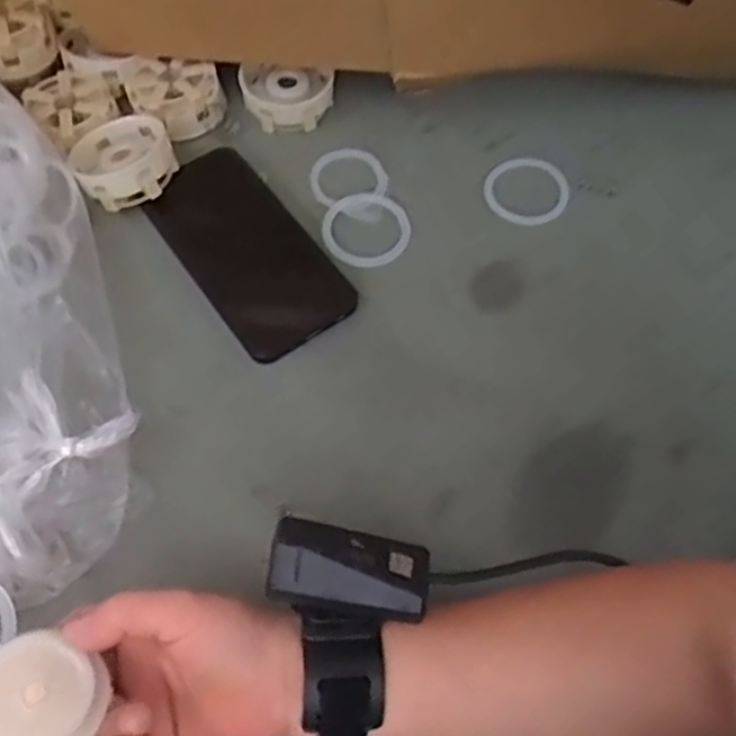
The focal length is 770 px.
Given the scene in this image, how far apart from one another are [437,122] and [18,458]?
1.212 feet

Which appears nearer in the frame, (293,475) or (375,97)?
(293,475)

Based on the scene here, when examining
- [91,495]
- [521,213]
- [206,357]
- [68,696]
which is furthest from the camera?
[521,213]

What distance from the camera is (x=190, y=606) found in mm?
336

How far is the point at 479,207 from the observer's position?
0.529 metres

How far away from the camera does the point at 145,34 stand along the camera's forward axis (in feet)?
1.807

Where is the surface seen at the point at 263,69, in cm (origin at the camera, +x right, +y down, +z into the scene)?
(-7.7, -22.1, 56.9)

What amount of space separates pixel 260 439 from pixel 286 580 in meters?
0.128

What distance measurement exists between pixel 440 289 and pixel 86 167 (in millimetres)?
256

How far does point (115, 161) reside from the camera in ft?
1.671

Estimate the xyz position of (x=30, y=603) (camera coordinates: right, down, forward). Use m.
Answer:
(-0.175, 0.122, 0.398)

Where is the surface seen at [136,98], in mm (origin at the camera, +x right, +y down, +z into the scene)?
(-163, -190, 542)

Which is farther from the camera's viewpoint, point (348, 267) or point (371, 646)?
point (348, 267)

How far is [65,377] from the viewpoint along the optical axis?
422 mm

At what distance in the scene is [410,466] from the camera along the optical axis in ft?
1.411

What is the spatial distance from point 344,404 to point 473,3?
0.263 m

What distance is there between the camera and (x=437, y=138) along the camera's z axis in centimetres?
56.5

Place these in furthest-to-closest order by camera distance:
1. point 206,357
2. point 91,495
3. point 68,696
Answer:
point 206,357 → point 91,495 → point 68,696

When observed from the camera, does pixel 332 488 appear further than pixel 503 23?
No

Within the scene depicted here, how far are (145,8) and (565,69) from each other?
29.7cm

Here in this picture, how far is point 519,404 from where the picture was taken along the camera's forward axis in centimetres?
44.2

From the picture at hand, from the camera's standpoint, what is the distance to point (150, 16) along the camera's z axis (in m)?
0.541

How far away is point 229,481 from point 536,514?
0.171m
